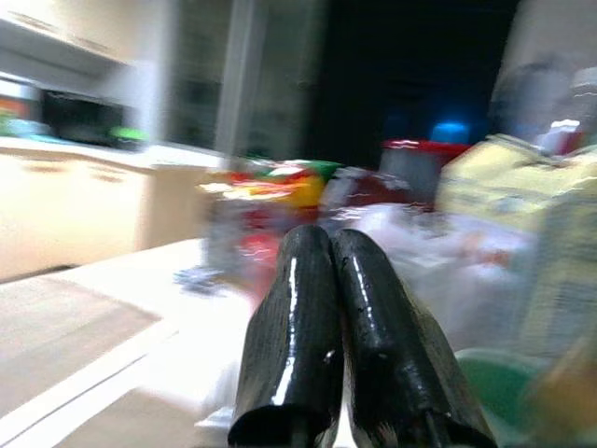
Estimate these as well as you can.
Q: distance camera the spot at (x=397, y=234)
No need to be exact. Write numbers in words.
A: three hundred three millimetres
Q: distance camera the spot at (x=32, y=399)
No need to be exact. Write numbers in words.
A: two hundred twenty-seven millimetres
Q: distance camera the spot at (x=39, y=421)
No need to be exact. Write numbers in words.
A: two hundred thirteen millimetres
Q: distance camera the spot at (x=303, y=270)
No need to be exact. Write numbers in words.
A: seventy-two millimetres
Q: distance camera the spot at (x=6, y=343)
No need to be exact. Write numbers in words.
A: two hundred seventy-three millimetres
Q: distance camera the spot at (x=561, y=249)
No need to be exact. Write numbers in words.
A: two hundred seventy-three millimetres
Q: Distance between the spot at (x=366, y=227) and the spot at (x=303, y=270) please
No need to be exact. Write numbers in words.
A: two hundred fifty-six millimetres
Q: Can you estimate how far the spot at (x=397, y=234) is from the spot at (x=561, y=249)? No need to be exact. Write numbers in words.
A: one hundred seventeen millimetres
